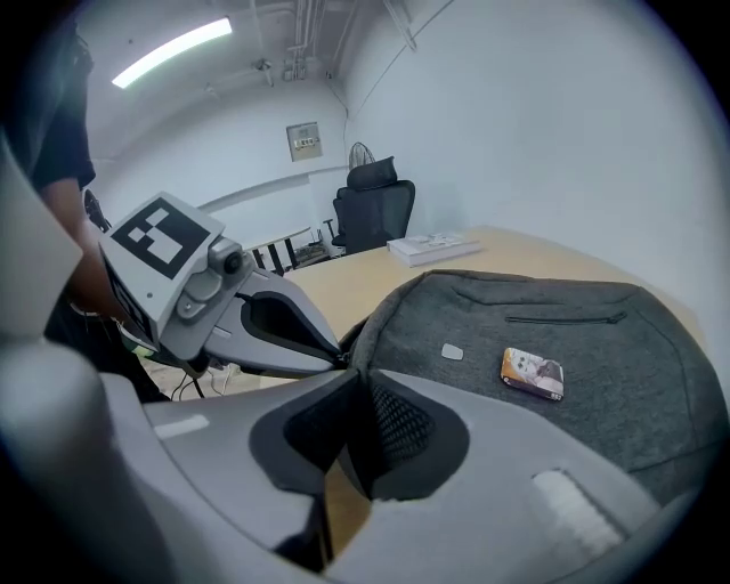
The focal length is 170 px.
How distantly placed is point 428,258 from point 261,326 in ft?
1.39

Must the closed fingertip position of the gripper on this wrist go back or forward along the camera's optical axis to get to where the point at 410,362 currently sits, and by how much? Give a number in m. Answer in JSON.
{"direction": "forward", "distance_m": 0.049}

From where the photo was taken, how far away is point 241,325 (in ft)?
0.35

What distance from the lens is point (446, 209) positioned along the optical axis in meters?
1.02

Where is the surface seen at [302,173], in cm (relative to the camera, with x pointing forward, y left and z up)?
(210.0, 87.1, 154.1)

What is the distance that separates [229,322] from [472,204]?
1107 mm

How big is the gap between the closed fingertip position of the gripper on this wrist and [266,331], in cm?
9.4

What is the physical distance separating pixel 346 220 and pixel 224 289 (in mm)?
1067

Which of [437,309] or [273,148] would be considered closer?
[437,309]

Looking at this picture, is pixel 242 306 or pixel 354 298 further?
pixel 354 298

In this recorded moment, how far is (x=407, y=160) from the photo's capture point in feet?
3.89

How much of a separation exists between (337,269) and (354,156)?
131.3 cm

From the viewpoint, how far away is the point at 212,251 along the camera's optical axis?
0.319 feet

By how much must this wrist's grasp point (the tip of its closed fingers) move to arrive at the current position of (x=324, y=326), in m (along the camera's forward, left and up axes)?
(0.044, 0.030, 0.015)

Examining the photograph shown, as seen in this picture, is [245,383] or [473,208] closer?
[473,208]

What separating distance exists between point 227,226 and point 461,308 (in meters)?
2.98

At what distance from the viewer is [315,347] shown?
5.50 inches

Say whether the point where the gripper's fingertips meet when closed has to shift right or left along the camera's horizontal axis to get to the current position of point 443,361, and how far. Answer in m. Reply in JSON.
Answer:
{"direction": "right", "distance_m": 0.084}

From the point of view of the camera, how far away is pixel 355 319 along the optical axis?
298mm

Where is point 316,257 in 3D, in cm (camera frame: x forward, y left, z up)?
(245.4, 71.1, 39.6)

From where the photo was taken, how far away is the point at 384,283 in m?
0.40

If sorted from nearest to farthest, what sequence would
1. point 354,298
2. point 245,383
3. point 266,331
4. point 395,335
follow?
point 266,331
point 395,335
point 354,298
point 245,383

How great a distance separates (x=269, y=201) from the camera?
2.15m

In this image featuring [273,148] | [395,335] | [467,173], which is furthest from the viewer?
[273,148]

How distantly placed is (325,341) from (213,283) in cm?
9.7

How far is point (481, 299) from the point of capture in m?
0.21

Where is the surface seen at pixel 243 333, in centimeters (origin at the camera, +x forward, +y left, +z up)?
(10.5, 8.6, -3.5)
